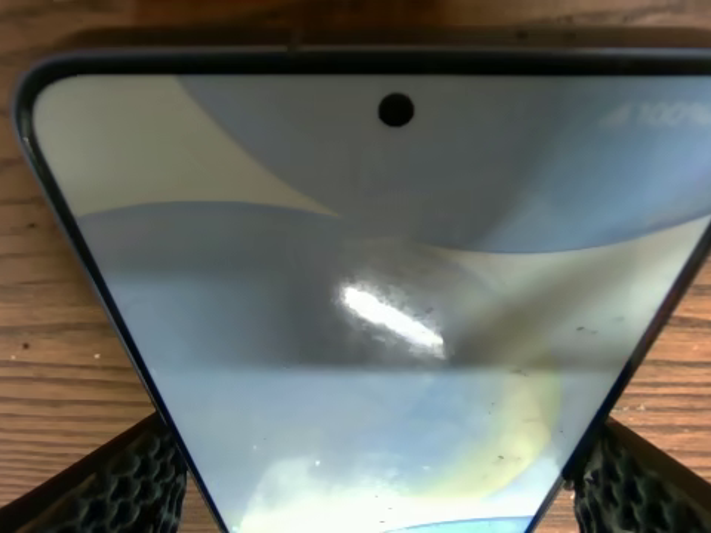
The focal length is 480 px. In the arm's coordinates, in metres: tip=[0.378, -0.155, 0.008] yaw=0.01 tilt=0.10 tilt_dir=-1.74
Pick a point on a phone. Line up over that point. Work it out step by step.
Phone: pixel (445, 335)
Going straight down, the gripper lands at: (358, 438)
Gap right in the picture ≈ 0.013 m
Gap up in the picture ≈ 0.030 m
Picture right, in the arm's axes = (cos(yaw), sin(yaw)) = (cos(0.01), sin(0.01)) = (1.000, 0.010)
Picture up, in the arm's axes = (-sin(yaw), cos(yaw)) = (-0.010, 1.000)
Move = gap right * picture right + gap up * picture up = 0.013 * (1.000, 0.010) + 0.030 * (-0.010, 1.000) = (0.013, 0.030) m
New position = tip + move = (0.378, -0.155) + (0.013, 0.030) = (0.391, -0.125) m
Length of the move = sqrt(0.013^2 + 0.030^2) = 0.033 m
Lined up to begin with (within 0.02 m)? 0.033 >= 0.02, so no
